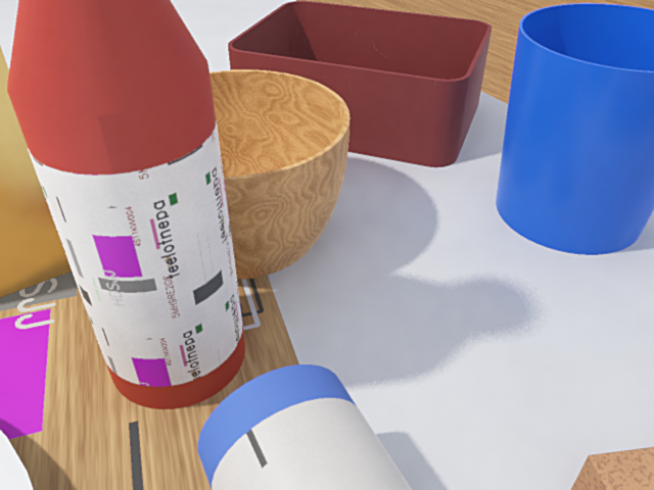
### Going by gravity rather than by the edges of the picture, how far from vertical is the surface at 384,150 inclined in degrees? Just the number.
0

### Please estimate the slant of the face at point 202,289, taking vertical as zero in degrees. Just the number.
0

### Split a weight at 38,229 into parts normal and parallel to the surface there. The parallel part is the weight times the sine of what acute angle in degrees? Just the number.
90

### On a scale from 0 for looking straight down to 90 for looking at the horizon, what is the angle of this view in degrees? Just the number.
51

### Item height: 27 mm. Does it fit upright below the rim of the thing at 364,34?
yep

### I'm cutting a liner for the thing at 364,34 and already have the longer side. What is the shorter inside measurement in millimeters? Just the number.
115

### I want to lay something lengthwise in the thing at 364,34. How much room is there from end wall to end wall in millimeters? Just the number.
159

